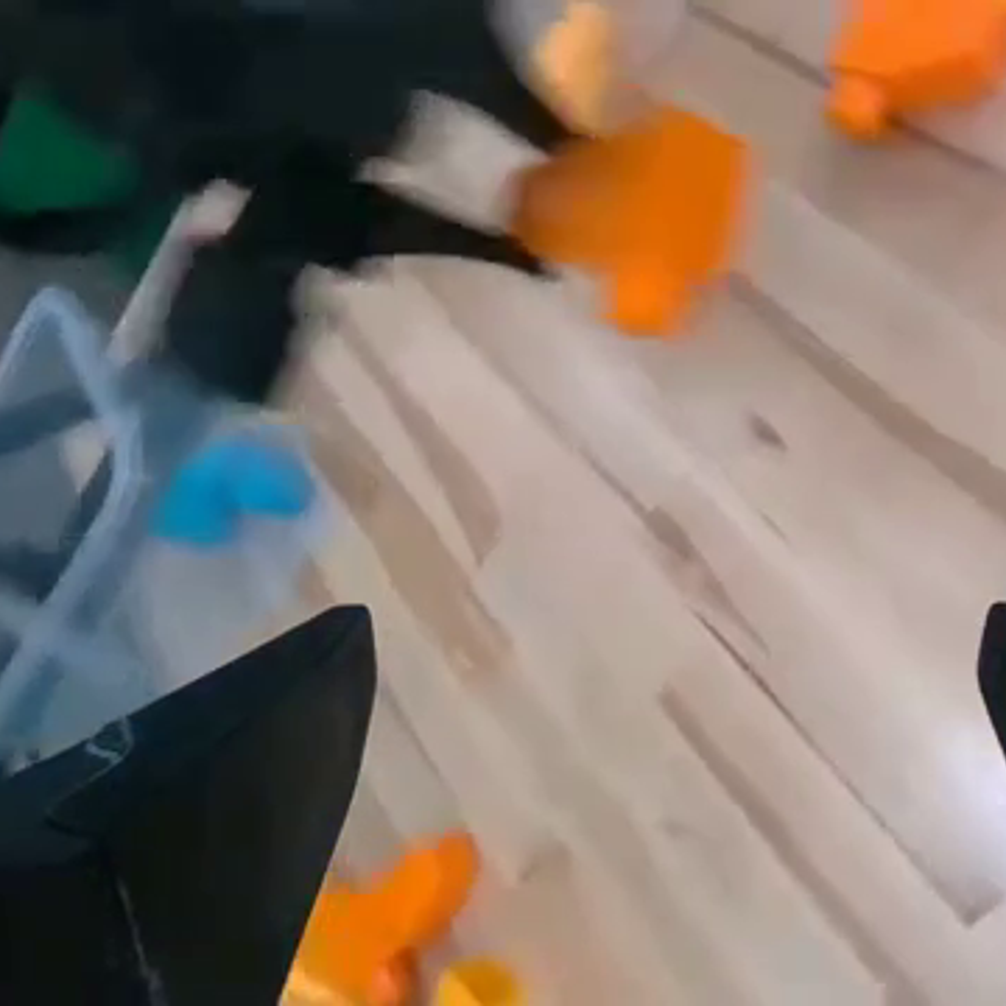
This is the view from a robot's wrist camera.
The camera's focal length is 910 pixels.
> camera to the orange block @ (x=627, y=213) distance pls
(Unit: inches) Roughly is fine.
Approx. 10 inches.
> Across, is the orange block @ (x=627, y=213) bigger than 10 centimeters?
No.
